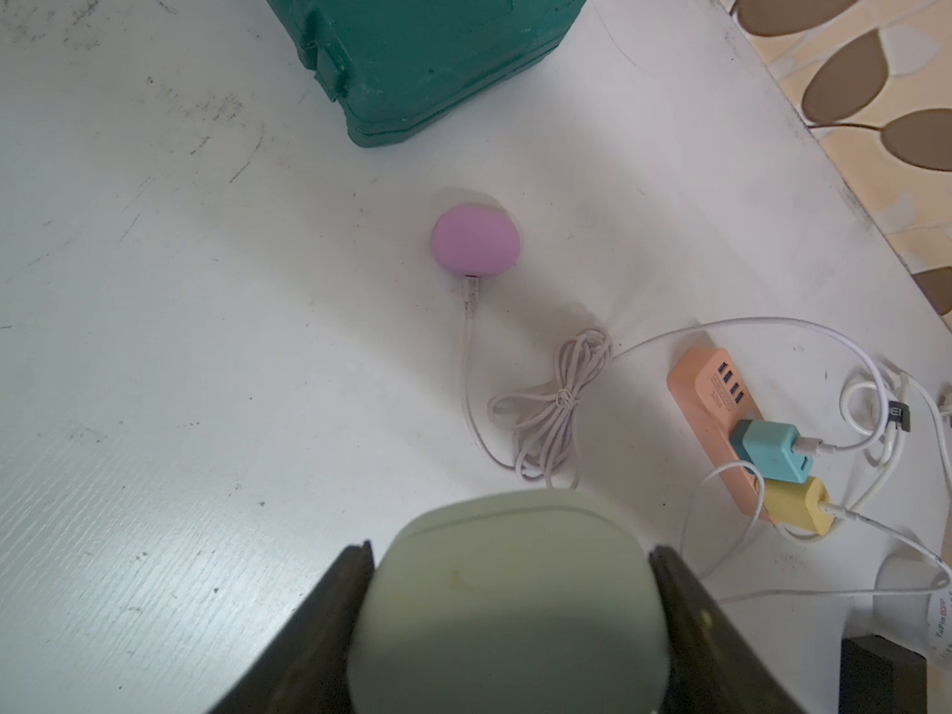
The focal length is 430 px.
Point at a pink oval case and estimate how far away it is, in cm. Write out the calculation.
Position in the image: (475, 239)
Edge pixels: (430, 240), (520, 240)
Size in pixels = 520 - 430 = 90 px
Real size: about 6.1 cm
Depth = focal length * real size / size in pixels = 430 * 6.1 / 90 = 29.1 cm
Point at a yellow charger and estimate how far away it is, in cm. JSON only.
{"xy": [797, 506], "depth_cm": 34.4}
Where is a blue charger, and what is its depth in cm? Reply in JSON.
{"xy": [770, 450], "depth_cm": 33.4}
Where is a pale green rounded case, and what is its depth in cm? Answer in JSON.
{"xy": [508, 610], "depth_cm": 6.9}
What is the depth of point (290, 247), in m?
0.257
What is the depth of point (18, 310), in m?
0.204
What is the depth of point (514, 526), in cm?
7.8
